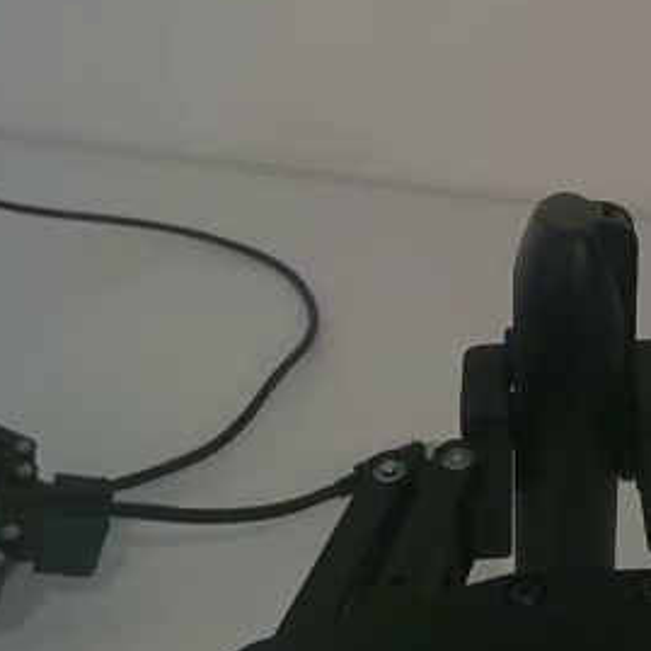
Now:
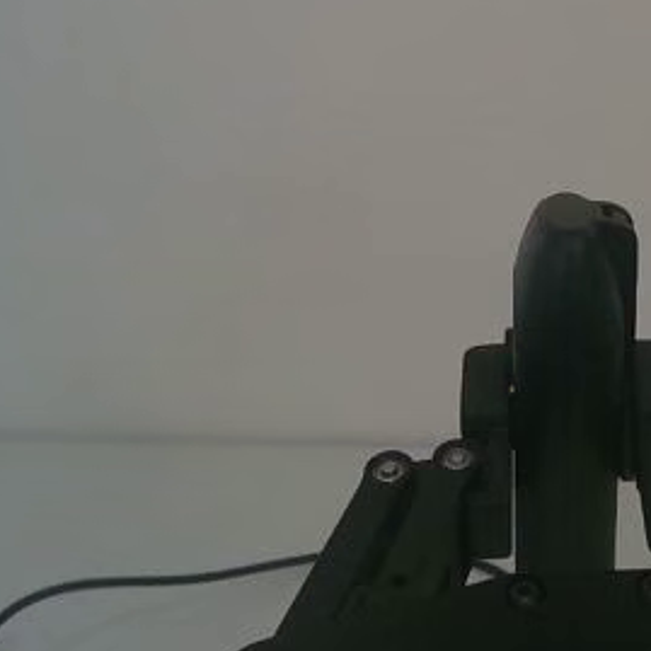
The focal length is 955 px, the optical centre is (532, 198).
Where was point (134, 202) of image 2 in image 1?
out of view
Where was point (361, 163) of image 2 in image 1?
out of view
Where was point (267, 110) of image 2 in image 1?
out of view
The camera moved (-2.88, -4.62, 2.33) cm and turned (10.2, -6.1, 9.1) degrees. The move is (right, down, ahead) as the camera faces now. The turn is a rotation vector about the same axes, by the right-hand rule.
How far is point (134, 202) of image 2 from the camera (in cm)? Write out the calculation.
In image 1: out of view, so can't triangulate
Depth by eye: about 53.6 cm
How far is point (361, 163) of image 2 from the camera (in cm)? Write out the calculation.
In image 1: out of view, so can't triangulate
Depth by eye: about 50.3 cm
